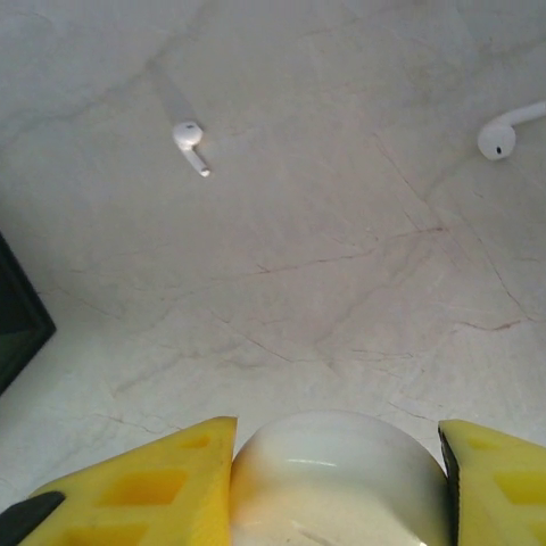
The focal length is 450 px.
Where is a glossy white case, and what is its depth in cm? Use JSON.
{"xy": [338, 478], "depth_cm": 8.1}
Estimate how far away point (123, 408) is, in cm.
29.0
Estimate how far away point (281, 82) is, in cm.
24.3
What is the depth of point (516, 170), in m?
0.20
